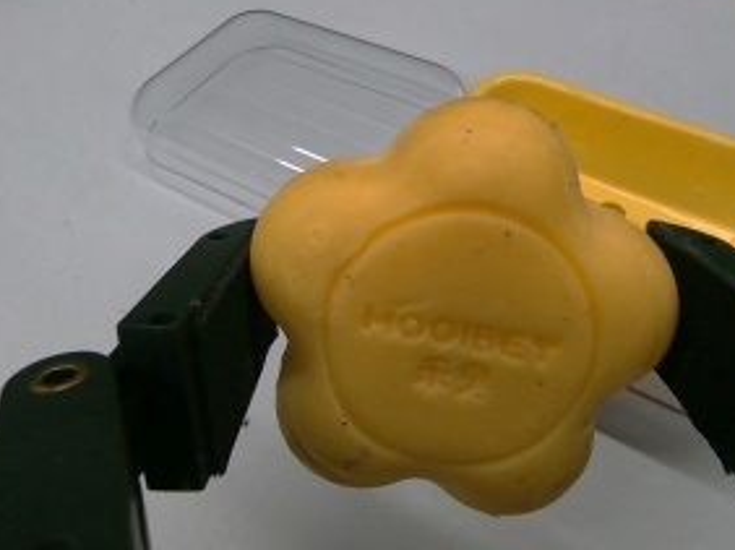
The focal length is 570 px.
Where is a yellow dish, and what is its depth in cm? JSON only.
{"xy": [665, 170], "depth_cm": 20.8}
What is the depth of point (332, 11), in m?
0.314
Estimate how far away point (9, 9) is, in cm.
32.3
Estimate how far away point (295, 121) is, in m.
0.259
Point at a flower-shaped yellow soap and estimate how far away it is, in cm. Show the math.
Position in the image: (465, 293)
Opposite edges: (320, 167), (581, 473)
Size in the image = sqrt((581 - 320)**2 + (473 - 167)**2) = 402 px
Real size ~ 5.4 cm
Depth = focal length * real size / size in the image = 570 * 5.4 / 402 = 7.7 cm
